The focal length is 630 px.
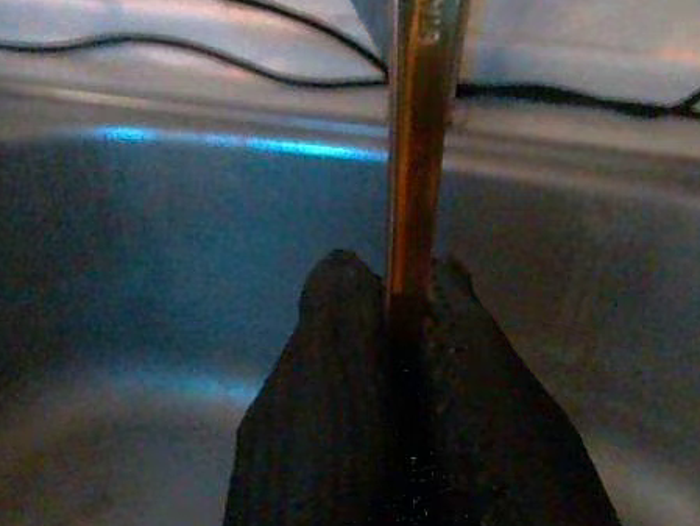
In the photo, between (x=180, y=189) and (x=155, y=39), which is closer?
(x=180, y=189)

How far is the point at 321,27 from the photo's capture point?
337 mm

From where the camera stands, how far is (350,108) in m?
0.341

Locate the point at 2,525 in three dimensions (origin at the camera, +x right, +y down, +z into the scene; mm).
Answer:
(-172, 130, 311)

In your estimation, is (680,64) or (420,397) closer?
(420,397)

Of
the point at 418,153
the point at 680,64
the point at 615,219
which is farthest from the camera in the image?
the point at 680,64

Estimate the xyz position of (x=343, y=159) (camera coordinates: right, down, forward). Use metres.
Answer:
(-0.003, -0.051, 0.308)

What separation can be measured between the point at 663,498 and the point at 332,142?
258 millimetres

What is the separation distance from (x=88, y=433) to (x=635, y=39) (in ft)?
1.250

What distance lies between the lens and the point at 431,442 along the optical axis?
6.6cm

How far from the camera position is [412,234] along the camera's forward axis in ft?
0.241

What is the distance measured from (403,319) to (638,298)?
27.1cm

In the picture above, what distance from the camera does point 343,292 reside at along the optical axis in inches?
3.16

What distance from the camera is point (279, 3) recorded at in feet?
1.165

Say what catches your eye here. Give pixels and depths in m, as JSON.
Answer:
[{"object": "utensil", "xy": [423, 77], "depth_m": 0.069}]

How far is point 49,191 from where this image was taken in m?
0.303

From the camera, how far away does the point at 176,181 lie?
1.038 ft

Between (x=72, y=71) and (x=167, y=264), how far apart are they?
131 millimetres
